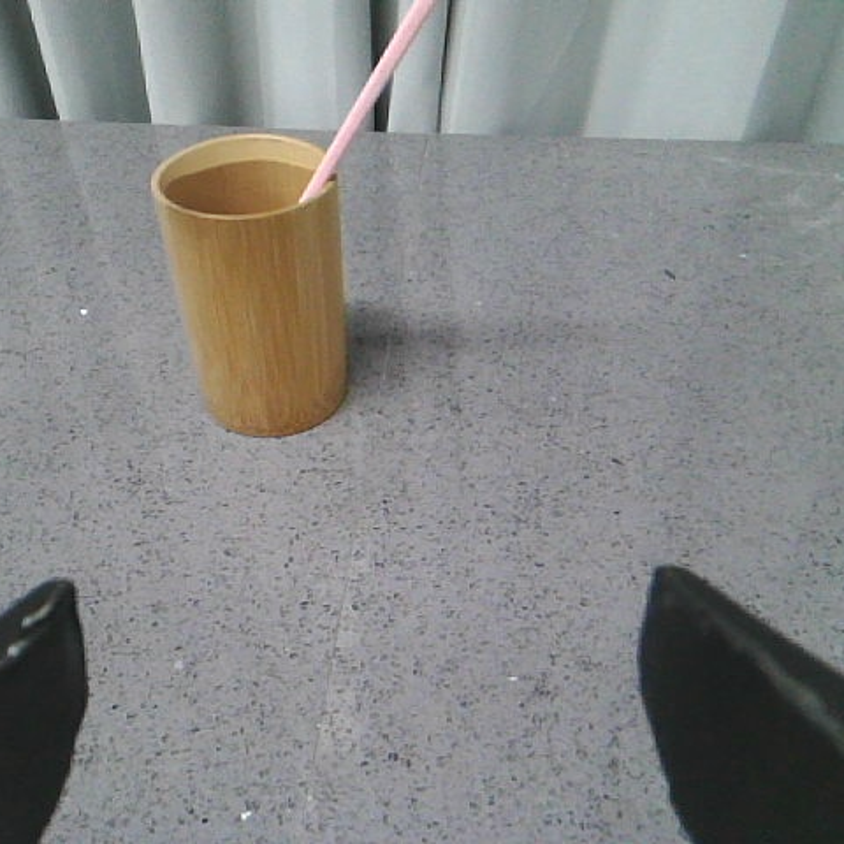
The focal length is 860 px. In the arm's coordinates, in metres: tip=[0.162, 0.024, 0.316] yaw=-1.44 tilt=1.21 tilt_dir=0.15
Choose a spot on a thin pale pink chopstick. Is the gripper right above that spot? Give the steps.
Thin pale pink chopstick: at (366, 97)
Going straight down, the gripper lands: below the picture
Error right in the picture: about -0.002 m
Error up in the picture: about 0.280 m
Picture right, in the arm's axes = (cos(yaw), sin(yaw)) = (cos(-1.44), sin(-1.44)) = (0.130, -0.991)
Picture up, in the arm's axes = (-sin(yaw), cos(yaw)) = (0.991, 0.130)
Move = error right * picture right + error up * picture up = -0.002 * (0.130, -0.991) + 0.280 * (0.991, 0.130) = (0.277, 0.038) m
Goal = tip + move = (0.162, 0.024) + (0.277, 0.038) = (0.439, 0.062) m
Distance to move = sqrt(0.277^2 + 0.038^2) = 0.280 m
Lined up (within 0.02 m)? 0.280 >= 0.02, so no
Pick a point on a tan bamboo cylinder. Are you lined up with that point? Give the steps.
Tan bamboo cylinder: at (255, 283)
Going straight down, the gripper lands: below the picture
Error right in the picture: about -0.057 m
Error up in the picture: about 0.250 m
Picture right, in the arm's axes = (cos(yaw), sin(yaw)) = (cos(-1.44), sin(-1.44)) = (0.130, -0.991)
Picture up, in the arm's axes = (-sin(yaw), cos(yaw)) = (0.991, 0.130)
Move = error right * picture right + error up * picture up = -0.057 * (0.130, -0.991) + 0.250 * (0.991, 0.130) = (0.240, 0.089) m
Goal = tip + move = (0.162, 0.024) + (0.240, 0.089) = (0.402, 0.113) m
Distance to move = sqrt(0.240^2 + 0.089^2) = 0.256 m
Lined up (within 0.02 m)? 0.256 >= 0.02, so no
